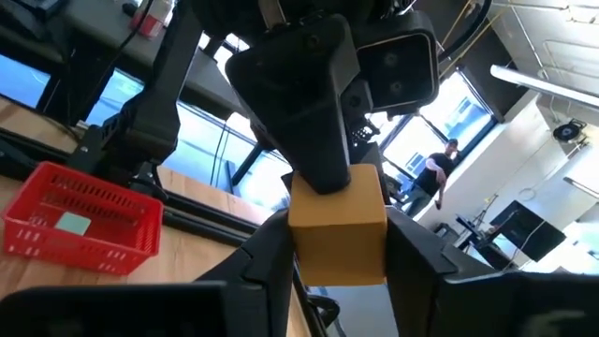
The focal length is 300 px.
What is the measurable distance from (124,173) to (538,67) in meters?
4.514

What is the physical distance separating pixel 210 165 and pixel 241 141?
735mm

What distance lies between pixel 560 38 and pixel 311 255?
417.9 centimetres

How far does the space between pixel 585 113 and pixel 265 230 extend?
471.3 cm

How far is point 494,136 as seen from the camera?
385.6cm

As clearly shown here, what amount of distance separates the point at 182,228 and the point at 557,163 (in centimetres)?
477.2

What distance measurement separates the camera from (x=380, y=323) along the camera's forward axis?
2618 millimetres

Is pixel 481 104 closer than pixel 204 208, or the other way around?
pixel 204 208

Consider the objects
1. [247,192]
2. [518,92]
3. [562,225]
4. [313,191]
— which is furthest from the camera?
[518,92]

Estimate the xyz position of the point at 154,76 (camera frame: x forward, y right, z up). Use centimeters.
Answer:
(43.1, -21.5, 13.3)

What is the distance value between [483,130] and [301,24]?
14.802 feet

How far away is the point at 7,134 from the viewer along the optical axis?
43.4 centimetres

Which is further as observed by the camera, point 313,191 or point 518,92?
point 518,92

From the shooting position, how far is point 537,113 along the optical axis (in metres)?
3.775

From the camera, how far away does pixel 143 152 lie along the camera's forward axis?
0.436 metres

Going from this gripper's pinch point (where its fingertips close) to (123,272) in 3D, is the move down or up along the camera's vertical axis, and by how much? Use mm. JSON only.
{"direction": "down", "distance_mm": 112}

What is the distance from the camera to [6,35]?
0.585m

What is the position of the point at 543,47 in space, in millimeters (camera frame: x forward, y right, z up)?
(3353, 2635, 1360)

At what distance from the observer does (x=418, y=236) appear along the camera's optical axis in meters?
0.082

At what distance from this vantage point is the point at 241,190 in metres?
2.665

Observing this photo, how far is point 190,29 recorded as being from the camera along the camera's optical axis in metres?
0.457

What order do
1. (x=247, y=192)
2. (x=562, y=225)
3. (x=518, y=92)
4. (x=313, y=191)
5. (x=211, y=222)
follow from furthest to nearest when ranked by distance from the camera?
(x=518, y=92) → (x=562, y=225) → (x=247, y=192) → (x=211, y=222) → (x=313, y=191)

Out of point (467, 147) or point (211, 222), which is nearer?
point (211, 222)

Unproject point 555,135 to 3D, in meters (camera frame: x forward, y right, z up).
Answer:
(3.768, 3.113, 0.429)

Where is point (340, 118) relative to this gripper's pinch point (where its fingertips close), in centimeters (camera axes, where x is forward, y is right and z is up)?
(0.9, 0.3, 3.8)

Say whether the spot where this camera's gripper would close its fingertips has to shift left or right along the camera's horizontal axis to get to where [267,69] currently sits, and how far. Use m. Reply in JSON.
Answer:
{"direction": "left", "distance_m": 0.028}

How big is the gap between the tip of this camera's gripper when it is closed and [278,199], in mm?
2882
